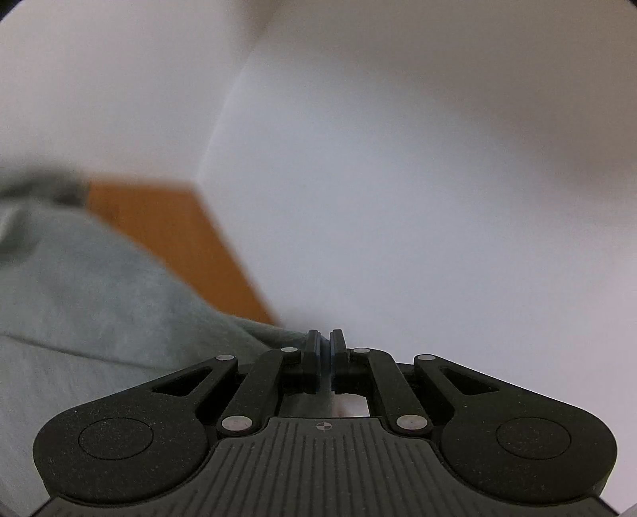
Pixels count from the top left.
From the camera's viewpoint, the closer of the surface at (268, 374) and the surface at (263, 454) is the surface at (263, 454).
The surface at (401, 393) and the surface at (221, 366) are 5 cm apart.
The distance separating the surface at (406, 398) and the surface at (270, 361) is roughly 4 cm.
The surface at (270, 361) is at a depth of 8 cm.
